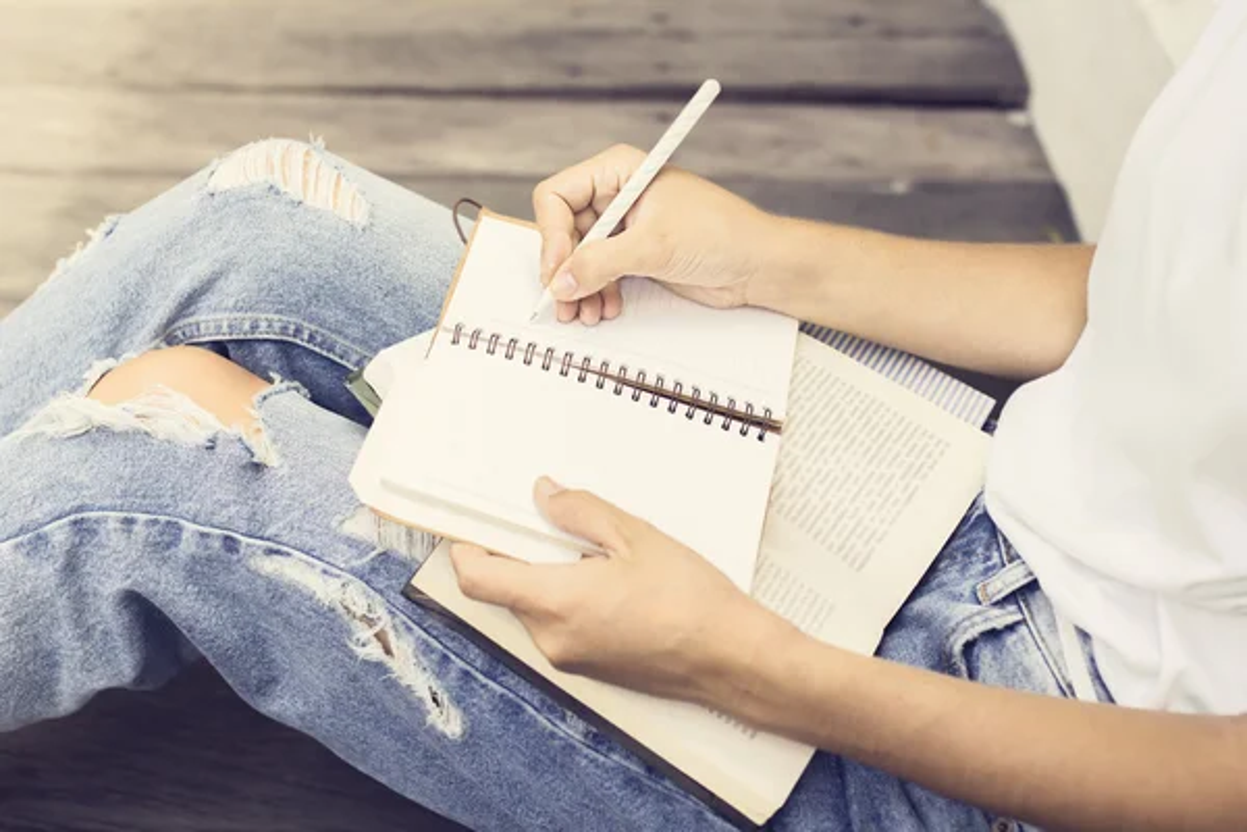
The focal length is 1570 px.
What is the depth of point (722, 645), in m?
0.614
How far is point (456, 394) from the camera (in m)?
0.661
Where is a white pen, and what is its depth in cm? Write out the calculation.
Pixel: (643, 177)
Opposite edges: (528, 321), (718, 82)
Apparent size = √((718 - 528)² + (321 - 82)²) = 305 px
Physical size ≈ 13.5 cm
Depth = focal length × physical size / apparent size = 1570 × 13.5 / 305 = 69.5 cm
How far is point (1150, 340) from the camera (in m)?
0.625
